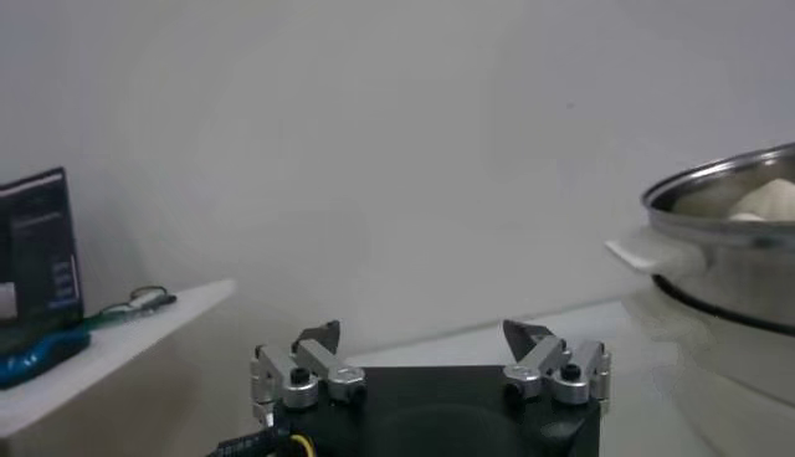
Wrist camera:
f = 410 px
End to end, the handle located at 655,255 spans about 7.0 cm.
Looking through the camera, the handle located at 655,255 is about 31.1 cm away.
